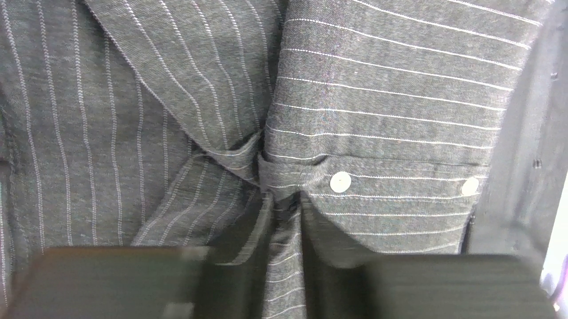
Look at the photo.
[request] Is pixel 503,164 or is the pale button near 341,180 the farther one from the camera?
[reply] Pixel 503,164, I'd say.
